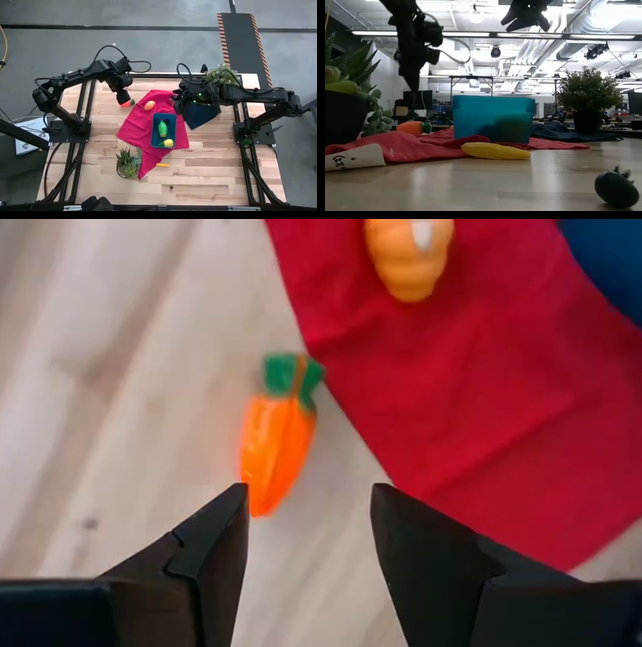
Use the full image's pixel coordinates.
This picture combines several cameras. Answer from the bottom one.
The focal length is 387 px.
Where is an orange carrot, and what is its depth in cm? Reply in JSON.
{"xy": [277, 445], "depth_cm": 19.8}
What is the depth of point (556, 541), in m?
0.258
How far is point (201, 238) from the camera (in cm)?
21.4
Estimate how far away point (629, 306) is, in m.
0.213
